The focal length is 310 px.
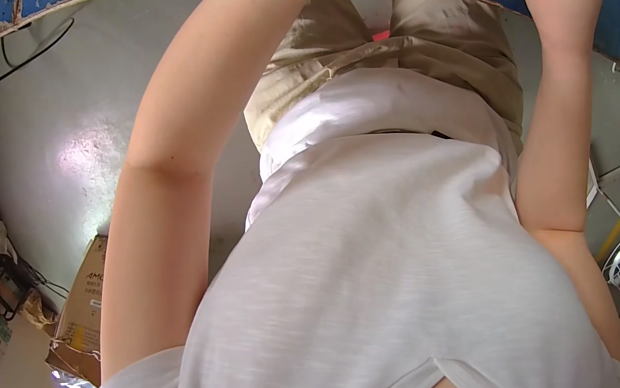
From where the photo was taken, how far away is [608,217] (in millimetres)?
1213

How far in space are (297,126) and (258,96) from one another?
97 mm

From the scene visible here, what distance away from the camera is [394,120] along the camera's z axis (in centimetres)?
27.4

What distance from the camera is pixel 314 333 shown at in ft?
0.414

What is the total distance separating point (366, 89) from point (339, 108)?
0.104ft

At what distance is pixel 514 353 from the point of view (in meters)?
0.110

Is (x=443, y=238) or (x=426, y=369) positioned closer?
(x=426, y=369)

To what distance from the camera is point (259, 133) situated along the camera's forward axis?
411 mm

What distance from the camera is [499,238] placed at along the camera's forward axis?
0.503 feet

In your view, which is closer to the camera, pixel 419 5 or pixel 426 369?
pixel 426 369

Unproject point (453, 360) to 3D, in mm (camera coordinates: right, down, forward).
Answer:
(62, 76, 114)

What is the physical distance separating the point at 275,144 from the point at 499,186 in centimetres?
23.4

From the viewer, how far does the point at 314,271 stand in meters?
0.141

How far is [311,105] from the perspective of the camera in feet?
1.005

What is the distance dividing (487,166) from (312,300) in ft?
0.587

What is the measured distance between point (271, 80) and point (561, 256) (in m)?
0.364

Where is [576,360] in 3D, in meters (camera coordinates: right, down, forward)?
(0.132, 0.088, 0.098)

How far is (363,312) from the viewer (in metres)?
0.134

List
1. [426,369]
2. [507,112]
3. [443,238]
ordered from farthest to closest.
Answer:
[507,112]
[443,238]
[426,369]

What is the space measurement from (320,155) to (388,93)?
0.093m

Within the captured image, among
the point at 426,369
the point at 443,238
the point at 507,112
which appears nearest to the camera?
the point at 426,369

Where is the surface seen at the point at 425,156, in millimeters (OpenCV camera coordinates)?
(79, -26, 203)
